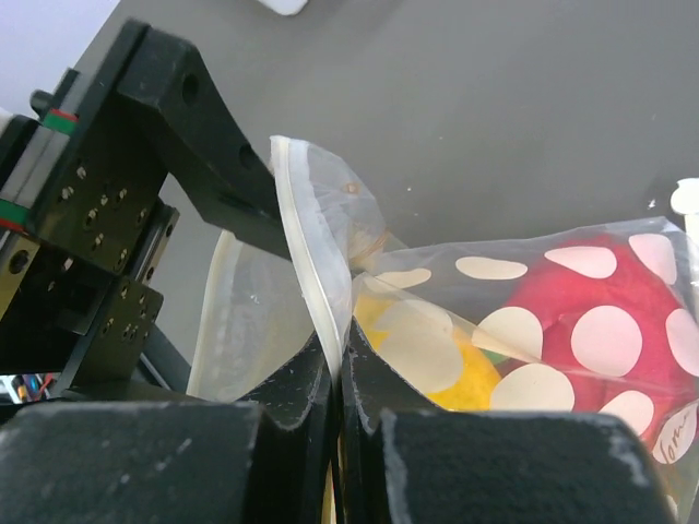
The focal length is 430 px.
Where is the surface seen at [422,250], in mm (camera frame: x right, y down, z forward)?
(52, -11, 306)

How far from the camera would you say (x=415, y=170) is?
1.067ft

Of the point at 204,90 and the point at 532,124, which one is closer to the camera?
the point at 204,90

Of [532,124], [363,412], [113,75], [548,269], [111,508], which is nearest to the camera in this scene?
[111,508]

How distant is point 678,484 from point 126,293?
0.917ft

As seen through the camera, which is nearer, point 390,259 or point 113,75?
point 113,75

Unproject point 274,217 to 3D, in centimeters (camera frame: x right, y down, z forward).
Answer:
(-2.7, -1.7, 15.3)

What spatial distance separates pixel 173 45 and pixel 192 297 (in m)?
0.29

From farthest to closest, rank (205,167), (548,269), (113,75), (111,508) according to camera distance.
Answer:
(548,269) > (205,167) > (113,75) > (111,508)

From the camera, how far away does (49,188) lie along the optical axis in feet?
0.32

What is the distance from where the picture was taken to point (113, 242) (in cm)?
12.9

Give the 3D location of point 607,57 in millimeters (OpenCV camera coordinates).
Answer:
(179, -144, 292)

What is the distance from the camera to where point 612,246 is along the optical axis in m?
0.24

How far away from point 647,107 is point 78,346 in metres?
0.34

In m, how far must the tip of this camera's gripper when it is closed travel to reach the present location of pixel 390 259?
0.16

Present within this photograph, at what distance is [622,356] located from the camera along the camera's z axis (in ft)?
0.72

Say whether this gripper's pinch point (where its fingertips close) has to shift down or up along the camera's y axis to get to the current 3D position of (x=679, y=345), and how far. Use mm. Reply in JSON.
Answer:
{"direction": "down", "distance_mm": 20}

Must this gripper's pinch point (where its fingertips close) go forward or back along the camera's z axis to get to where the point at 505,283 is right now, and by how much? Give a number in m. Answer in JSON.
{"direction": "forward", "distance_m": 0.116}

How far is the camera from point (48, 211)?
98 mm

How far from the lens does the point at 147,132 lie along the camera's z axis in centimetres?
11.9

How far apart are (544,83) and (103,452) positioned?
34.7 cm

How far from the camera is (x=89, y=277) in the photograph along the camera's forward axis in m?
0.14

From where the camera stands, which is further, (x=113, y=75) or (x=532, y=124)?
(x=532, y=124)

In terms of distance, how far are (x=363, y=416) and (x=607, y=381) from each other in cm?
20.3

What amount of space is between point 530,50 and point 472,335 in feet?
0.72

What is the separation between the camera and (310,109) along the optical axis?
1.217 ft

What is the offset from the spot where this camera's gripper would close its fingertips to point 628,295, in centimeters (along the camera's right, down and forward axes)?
(15.2, -0.4, 7.6)
